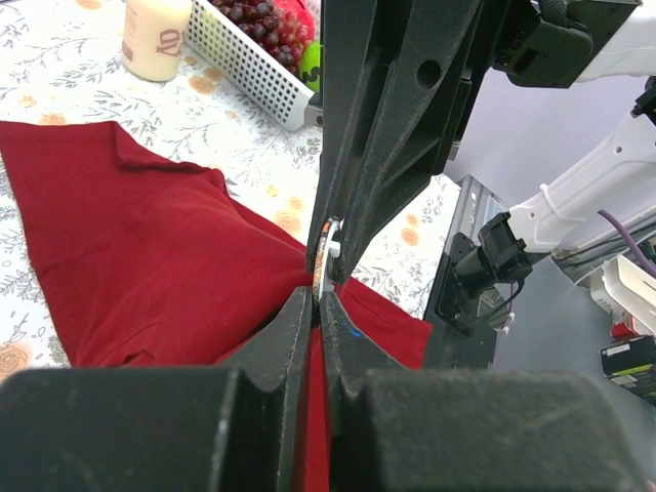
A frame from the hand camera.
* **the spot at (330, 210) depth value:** 15 cm.
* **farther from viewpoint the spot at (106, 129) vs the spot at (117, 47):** The spot at (117, 47).
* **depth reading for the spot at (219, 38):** 59 cm.
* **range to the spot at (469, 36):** 14 cm.
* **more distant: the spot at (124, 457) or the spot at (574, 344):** The spot at (574, 344).
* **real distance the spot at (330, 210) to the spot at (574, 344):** 75 cm.
